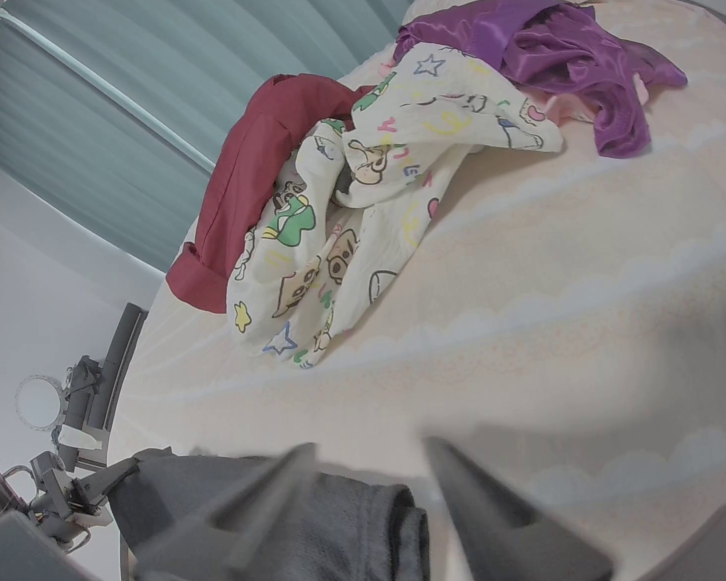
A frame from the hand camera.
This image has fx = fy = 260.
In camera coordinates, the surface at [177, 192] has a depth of 155.5 cm.
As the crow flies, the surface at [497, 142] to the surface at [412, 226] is 7.5 cm.
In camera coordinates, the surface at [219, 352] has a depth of 28.8 cm.
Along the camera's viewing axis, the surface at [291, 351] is 17.4 cm out.
